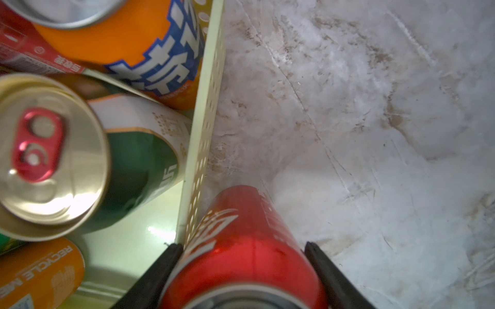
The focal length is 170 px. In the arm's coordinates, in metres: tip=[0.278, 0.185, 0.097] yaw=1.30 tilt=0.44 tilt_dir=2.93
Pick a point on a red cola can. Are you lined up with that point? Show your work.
Red cola can: pixel (274, 281)
Going straight down, the gripper lands at: (247, 204)
Gap right in the picture ~ 0.010 m
Gap up in the picture ~ 0.014 m (as if seen from straight overhead; perspective puts the point's pixel below the landing spot)
Picture right, in the arm's axes = (cos(yaw), sin(yaw)) = (cos(1.30), sin(1.30)) = (0.267, 0.964)
Picture up, in the arm's axes = (-sin(yaw), cos(yaw)) = (-0.964, 0.267)
Move = gap right * picture right + gap up * picture up = 0.010 * (0.267, 0.964) + 0.014 * (-0.964, 0.267) = (-0.011, 0.013) m
New position = tip + move = (0.278, 0.185) + (-0.011, 0.013) = (0.267, 0.198) m
Length of the move = sqrt((-0.011)**2 + 0.013**2) = 0.017 m
Lined up (within 0.02 m)? 0.017 < 0.02, so yes
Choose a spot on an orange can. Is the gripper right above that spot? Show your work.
Orange can: pixel (42, 271)
Going straight down, the gripper lands at: (247, 204)
Gap right in the picture ~ -0.167 m
Gap up in the picture ~ -0.041 m
Picture right, in the arm's axes = (cos(yaw), sin(yaw)) = (cos(1.30), sin(1.30)) = (0.267, 0.964)
Picture up, in the arm's axes = (-sin(yaw), cos(yaw)) = (-0.964, 0.267)
Move = gap right * picture right + gap up * picture up = -0.167 * (0.267, 0.964) + (-0.041) * (-0.964, 0.267) = (-0.005, -0.172) m
New position = tip + move = (0.278, 0.185) + (-0.005, -0.172) = (0.273, 0.013) m
Length of the move = sqrt((-0.005)**2 + (-0.172)**2) = 0.172 m
Lined up (within 0.02 m)? 0.172 >= 0.02, so no
